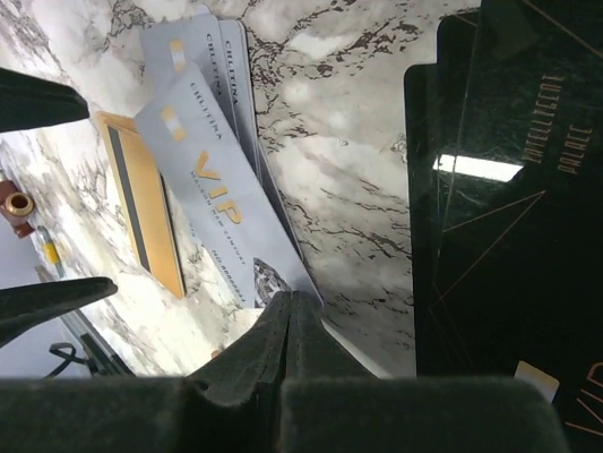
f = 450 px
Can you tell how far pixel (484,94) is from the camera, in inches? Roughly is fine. 3 inches
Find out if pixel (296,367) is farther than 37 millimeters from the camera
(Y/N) Y
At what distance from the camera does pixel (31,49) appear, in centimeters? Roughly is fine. 29 centimeters
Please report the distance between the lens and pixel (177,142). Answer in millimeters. 154 millimeters
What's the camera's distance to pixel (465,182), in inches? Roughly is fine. 3 inches
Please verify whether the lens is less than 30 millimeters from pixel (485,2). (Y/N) N
